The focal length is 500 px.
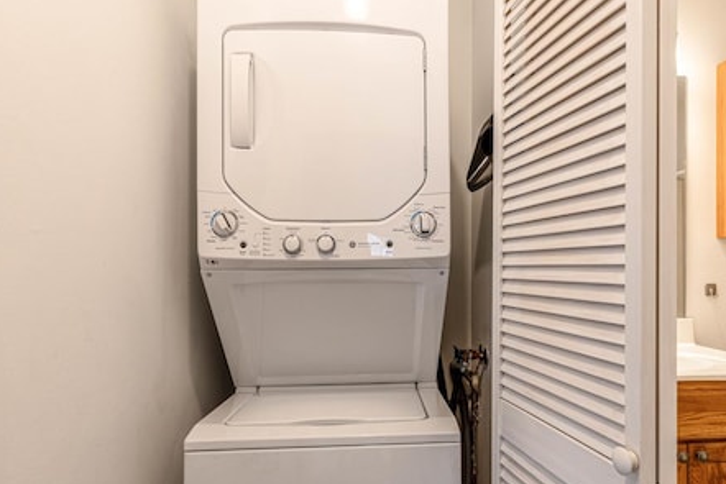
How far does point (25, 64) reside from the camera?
3.09 ft

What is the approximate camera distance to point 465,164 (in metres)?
2.22

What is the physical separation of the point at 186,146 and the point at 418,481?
1202 millimetres

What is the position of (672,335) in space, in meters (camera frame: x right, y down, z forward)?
(0.47, 0.14, 0.72)

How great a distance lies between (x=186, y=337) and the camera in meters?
1.61

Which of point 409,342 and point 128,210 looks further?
point 409,342

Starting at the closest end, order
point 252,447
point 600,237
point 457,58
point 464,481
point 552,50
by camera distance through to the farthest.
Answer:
point 600,237 → point 552,50 → point 252,447 → point 464,481 → point 457,58

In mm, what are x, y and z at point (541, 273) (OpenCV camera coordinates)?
(383, 67, 1046)

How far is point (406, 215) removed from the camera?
4.78 feet

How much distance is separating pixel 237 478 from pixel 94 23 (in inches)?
41.9

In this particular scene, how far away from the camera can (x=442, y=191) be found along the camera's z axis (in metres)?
1.46

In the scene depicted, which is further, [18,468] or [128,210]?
[128,210]

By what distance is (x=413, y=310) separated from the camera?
157 cm

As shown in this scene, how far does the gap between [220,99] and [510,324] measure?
39.3 inches

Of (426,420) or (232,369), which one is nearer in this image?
(426,420)

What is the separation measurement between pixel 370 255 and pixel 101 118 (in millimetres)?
716

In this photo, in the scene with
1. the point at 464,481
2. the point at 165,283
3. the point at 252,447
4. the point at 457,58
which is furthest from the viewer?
the point at 457,58

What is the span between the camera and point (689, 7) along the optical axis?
2149mm

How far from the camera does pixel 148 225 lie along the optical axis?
1.38 meters

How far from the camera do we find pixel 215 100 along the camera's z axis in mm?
1472

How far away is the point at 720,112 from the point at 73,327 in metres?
2.46

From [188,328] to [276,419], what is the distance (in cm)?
44

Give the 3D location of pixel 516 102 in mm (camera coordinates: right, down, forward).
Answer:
(373, -335, 1202)
